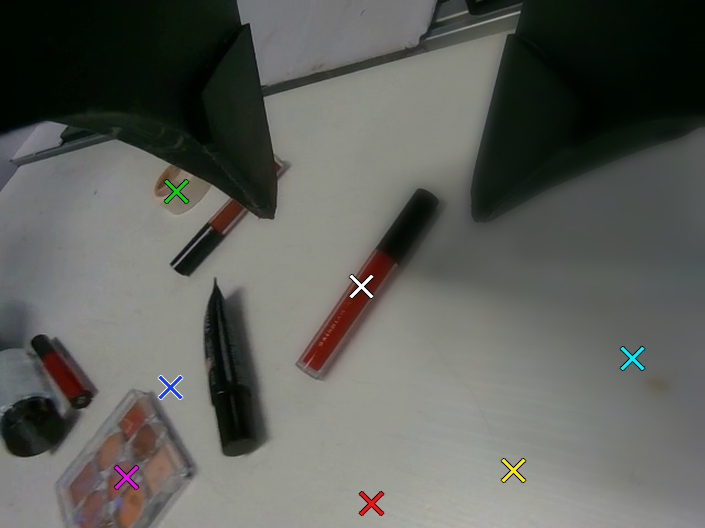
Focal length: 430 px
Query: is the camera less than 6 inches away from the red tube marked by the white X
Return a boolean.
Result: False
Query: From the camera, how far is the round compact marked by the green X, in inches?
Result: About 13.1 inches
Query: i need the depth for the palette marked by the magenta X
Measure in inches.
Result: About 8.7 inches
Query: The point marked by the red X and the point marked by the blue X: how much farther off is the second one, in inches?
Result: About 3.4 inches
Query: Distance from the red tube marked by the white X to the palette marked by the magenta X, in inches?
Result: About 6.2 inches
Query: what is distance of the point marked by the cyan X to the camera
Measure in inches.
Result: About 5.6 inches
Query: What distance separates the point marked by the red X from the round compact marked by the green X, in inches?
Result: About 10.5 inches
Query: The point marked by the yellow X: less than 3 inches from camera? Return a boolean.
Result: False
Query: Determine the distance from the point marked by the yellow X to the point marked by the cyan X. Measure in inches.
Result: About 2.2 inches
